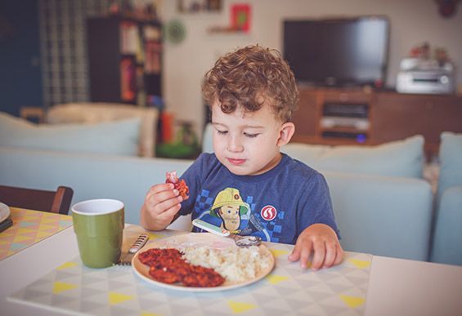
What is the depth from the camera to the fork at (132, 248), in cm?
82.0
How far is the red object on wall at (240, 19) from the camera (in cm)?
552.3
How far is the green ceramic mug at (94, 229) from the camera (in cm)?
73.8
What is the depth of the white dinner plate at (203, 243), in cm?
82.7
